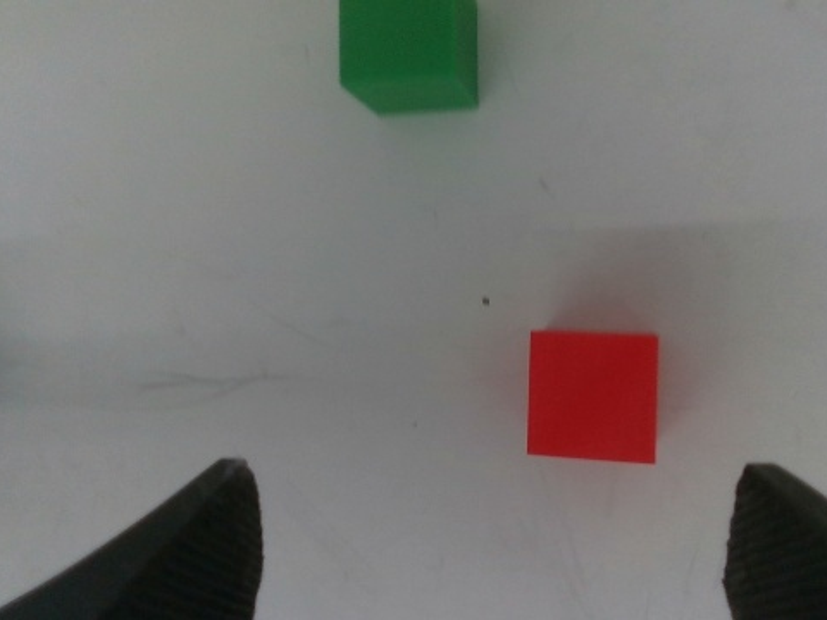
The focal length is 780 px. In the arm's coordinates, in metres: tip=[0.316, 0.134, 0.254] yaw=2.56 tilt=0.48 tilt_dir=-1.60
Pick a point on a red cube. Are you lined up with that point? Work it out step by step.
Red cube: pixel (595, 395)
Spot straight below the gripper: (597, 418)
Gap right in the image ≈ -0.001 m
Gap up in the image ≈ 0.009 m
Image right, in the arm's axes = (cos(yaw), sin(yaw)) = (cos(2.56), sin(2.56)) = (-0.836, 0.549)
Image up, in the arm's axes = (-sin(yaw), cos(yaw)) = (-0.549, -0.836)
Move = gap right × image right + gap up × image up = -0.001 × (-0.836, 0.549) + 0.009 × (-0.549, -0.836) = (-0.004, -0.008) m
Target = tip + move = (0.316, 0.134) + (-0.004, -0.008) = (0.312, 0.126) m
Distance to move = √((-0.004)² + (-0.008)²) = 0.009 m
Lined up (within 0.02 m)? 0.009 < 0.02, so yes
